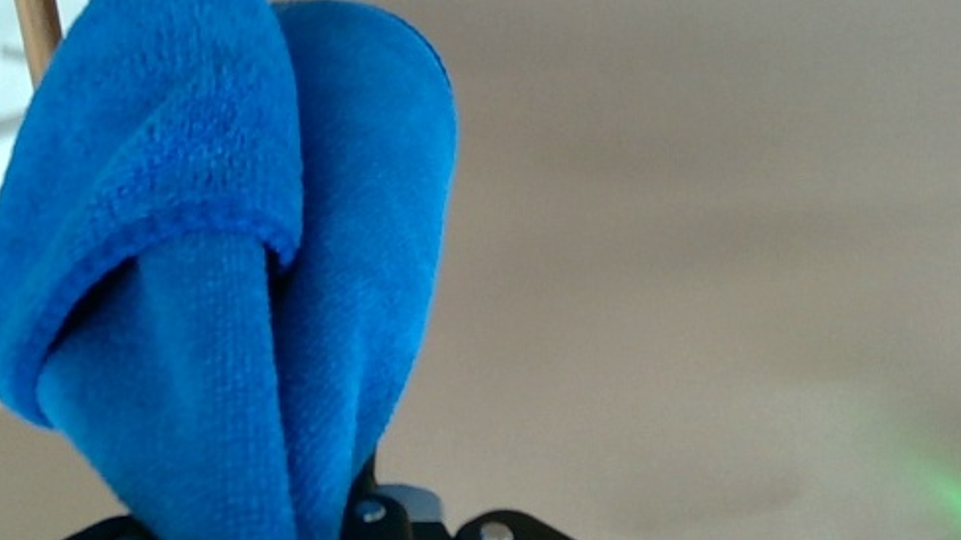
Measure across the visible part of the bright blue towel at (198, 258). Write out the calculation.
True span ≈ 8.1 cm
Edges: (2, 190), (421, 336)
Span in pixels = √((421 - 2)² + (336 - 190)²) = 444 px
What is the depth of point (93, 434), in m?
0.11
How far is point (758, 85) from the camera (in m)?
0.53
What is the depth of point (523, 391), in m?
0.59
